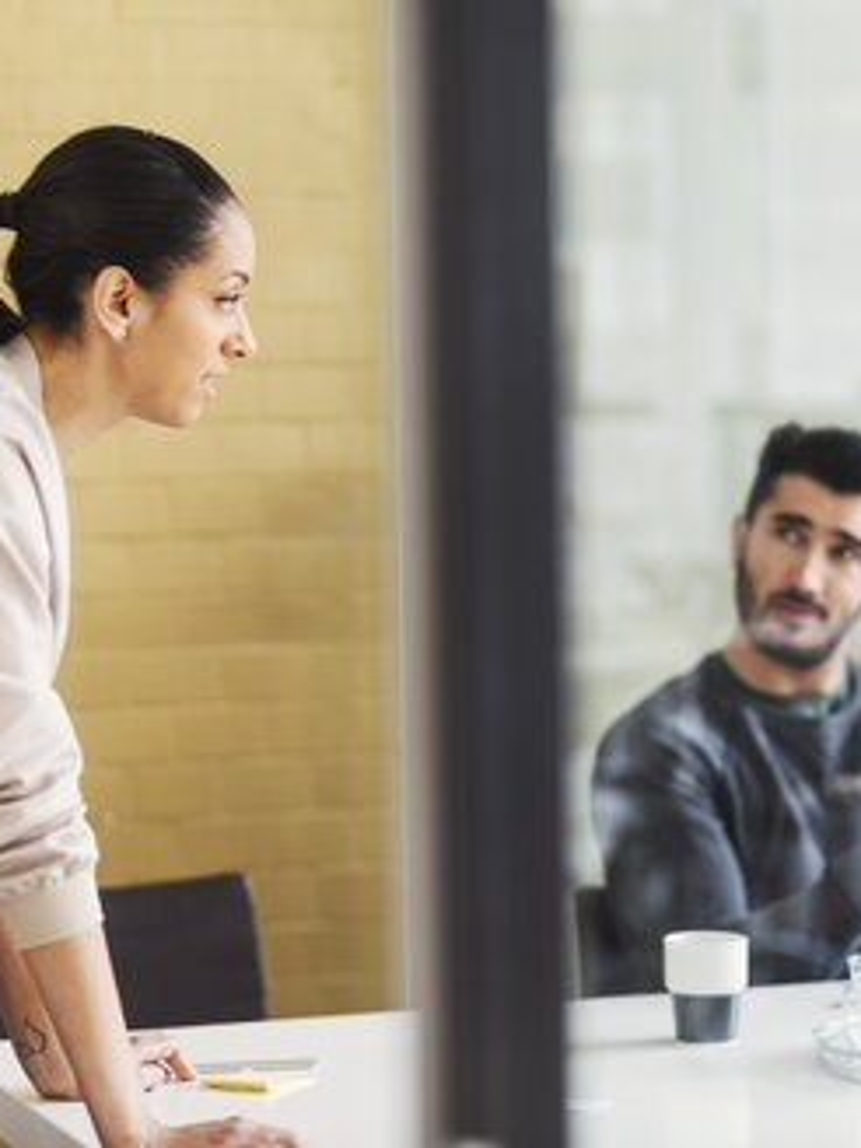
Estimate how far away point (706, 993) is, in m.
2.494
